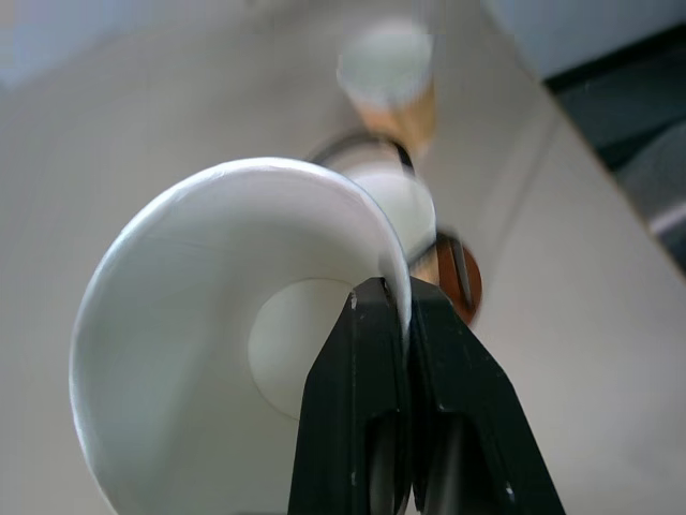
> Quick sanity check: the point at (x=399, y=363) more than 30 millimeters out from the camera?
Yes.
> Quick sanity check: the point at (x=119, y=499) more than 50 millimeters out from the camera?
Yes.
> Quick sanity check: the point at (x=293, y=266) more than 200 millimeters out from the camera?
No.
